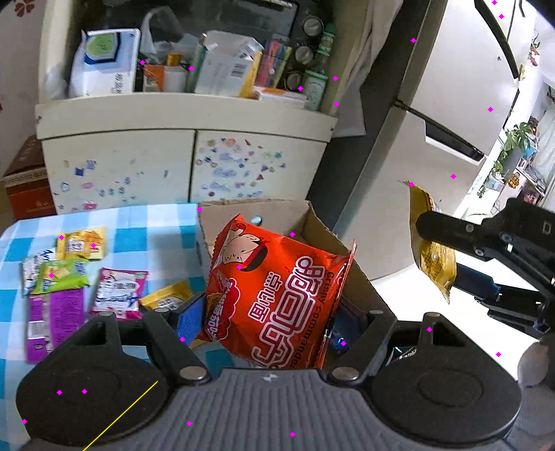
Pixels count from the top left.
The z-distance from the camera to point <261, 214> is 39.7 centimetres.
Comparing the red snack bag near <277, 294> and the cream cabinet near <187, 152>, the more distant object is the cream cabinet.
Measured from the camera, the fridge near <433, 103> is 38.4 centimetres away.
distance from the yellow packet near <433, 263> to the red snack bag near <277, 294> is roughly 9.8 centimetres
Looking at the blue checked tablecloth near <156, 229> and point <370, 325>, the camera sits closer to point <370, 325>.
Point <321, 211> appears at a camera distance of 65.7 centimetres.
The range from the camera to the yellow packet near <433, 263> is 13.5 centimetres.
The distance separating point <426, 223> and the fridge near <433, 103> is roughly 42.8 centimetres.
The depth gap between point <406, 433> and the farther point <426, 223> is 9.5 centimetres.
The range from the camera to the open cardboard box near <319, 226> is 41.8 centimetres.
